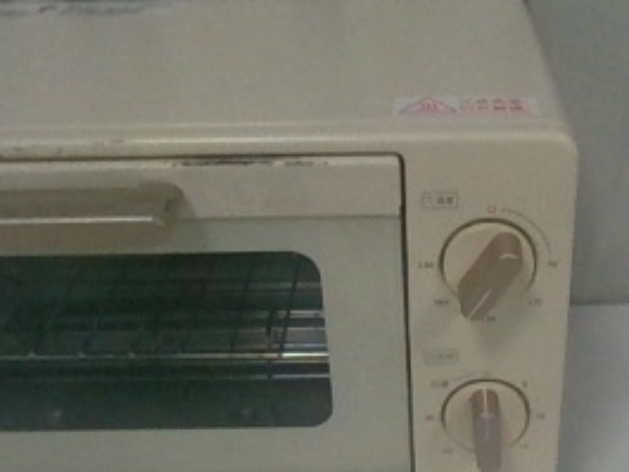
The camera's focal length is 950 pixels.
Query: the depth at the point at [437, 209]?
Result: Approx. 0.351 metres.
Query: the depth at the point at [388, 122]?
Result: Approx. 0.354 metres.
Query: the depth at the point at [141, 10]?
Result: Approx. 0.517 metres.
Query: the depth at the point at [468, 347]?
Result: Approx. 0.379 metres.
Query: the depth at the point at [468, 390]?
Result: Approx. 0.391 metres.
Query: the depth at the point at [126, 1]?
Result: Approx. 0.547 metres.
